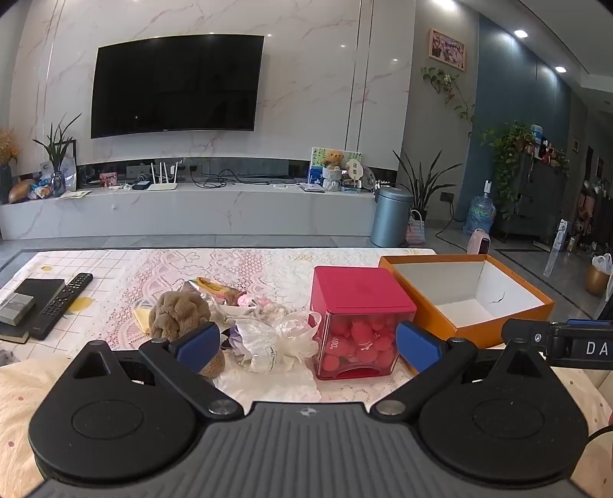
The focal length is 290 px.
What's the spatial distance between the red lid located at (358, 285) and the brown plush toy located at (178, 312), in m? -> Roughly 0.225 m.
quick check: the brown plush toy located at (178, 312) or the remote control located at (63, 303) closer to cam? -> The closer one is the brown plush toy.
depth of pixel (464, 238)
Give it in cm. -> Around 233.7 cm.
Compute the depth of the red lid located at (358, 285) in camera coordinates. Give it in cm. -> Estimated at 36.9 cm.
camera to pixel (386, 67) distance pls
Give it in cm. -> The depth is 178.4 cm.
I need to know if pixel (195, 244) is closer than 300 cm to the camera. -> Yes.
